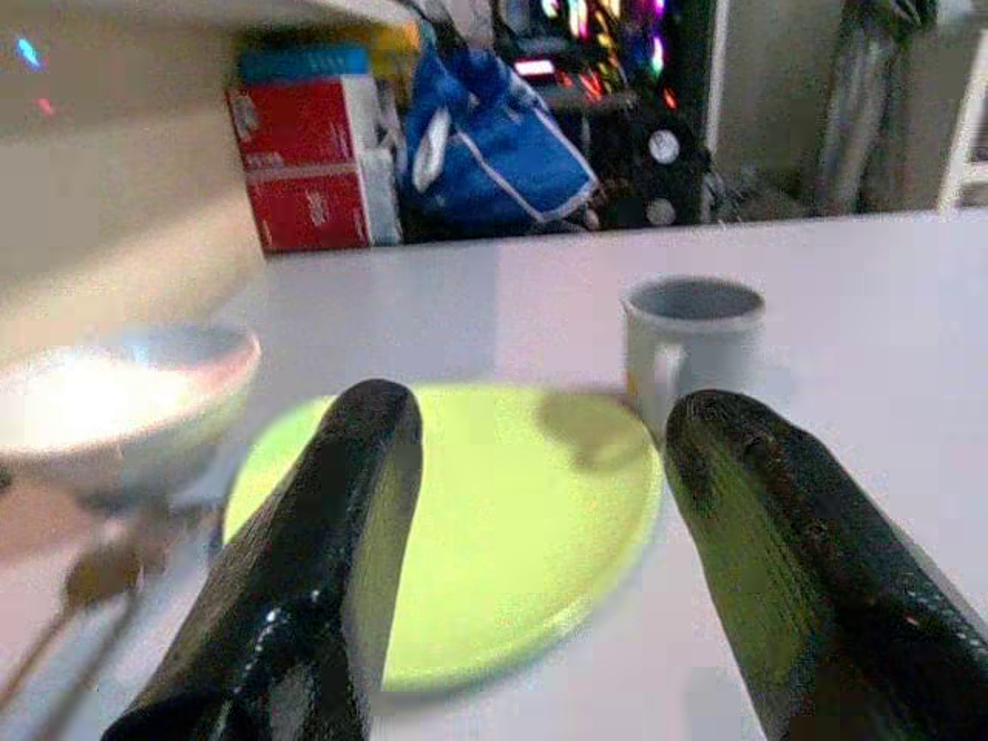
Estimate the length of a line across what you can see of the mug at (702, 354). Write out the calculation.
Real size: about 6.7 cm
Opposite edges: (627, 359), (755, 352)
Apparent size = sqrt((755 - 627)^2 + (359 - 352)^2) = 128 px
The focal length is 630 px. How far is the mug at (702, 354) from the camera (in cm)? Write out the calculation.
Distance from the camera = focal length * real size / apparent size = 630 * 6.7 / 128 = 33.0 cm
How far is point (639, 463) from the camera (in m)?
0.324
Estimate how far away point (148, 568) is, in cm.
28.8
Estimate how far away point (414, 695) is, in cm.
22.9
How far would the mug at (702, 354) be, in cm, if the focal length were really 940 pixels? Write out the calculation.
Distance from the camera = focal length * real size / apparent size = 940 * 6.7 / 128 = 49.2 cm
